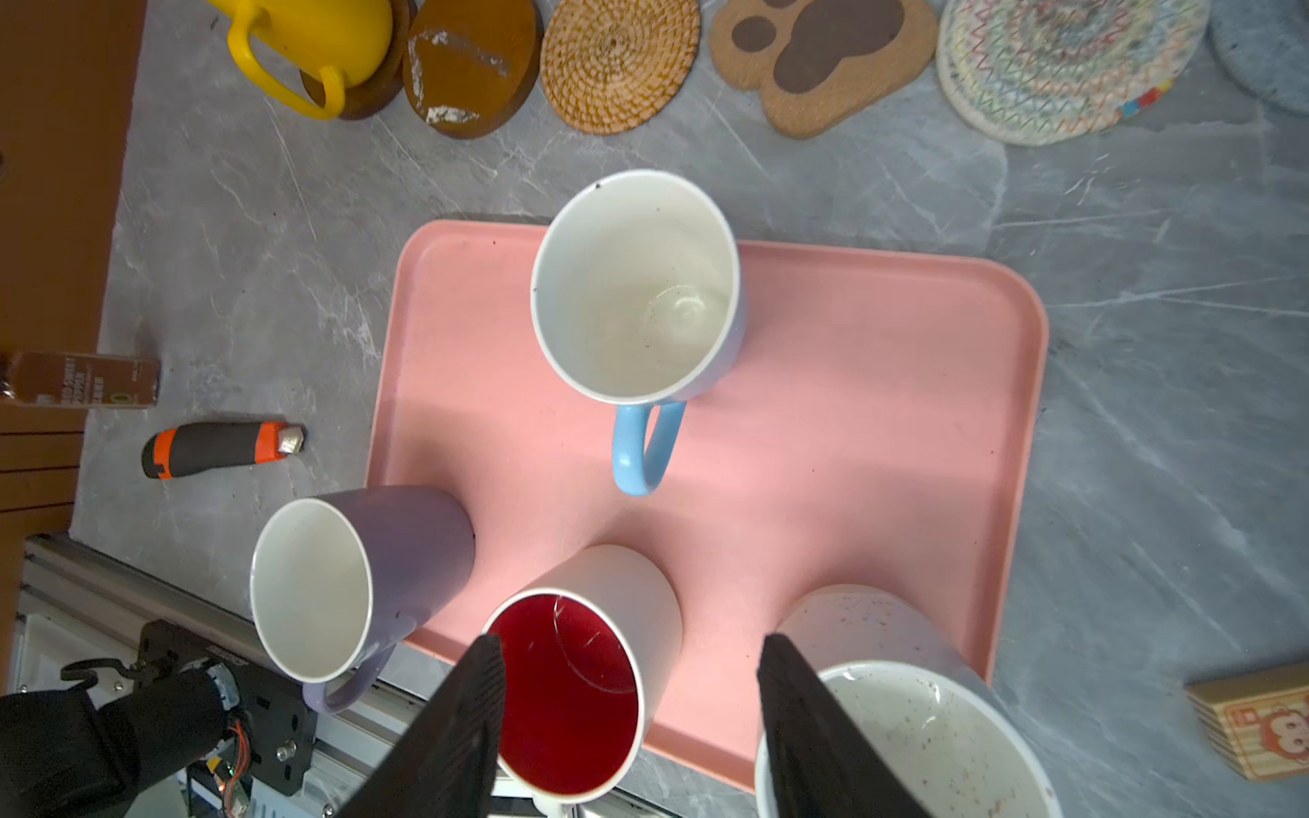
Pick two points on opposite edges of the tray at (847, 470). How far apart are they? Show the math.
Real size ≈ 31.8 cm
Edges: (450, 492), (1014, 536)
Apparent size = √((1014 - 450)² + (536 - 492)²) = 566 px
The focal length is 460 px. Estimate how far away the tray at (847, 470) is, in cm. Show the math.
Depth = focal length × real size / apparent size = 460 × 31.8 / 566 = 25.8 cm
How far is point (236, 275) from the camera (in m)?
0.395
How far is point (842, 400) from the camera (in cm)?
24.4
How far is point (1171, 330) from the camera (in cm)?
20.7
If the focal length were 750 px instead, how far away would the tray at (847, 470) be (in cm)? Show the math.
Depth = focal length × real size / apparent size = 750 × 31.8 / 566 = 42.1 cm
